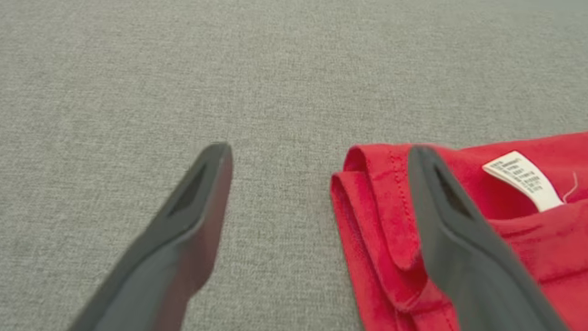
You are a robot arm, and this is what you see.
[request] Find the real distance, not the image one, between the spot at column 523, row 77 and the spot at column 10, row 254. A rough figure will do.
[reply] That's roughly 31 centimeters.
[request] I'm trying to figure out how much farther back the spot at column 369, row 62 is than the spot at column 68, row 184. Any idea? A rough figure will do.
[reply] 8 centimeters farther.
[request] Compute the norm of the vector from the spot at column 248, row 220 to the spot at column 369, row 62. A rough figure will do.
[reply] Looks like 15 centimeters.
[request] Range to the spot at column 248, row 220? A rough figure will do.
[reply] I'd say 20 centimeters.
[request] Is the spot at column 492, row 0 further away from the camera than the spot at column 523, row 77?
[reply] Yes.
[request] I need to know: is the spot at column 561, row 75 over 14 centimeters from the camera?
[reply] Yes.
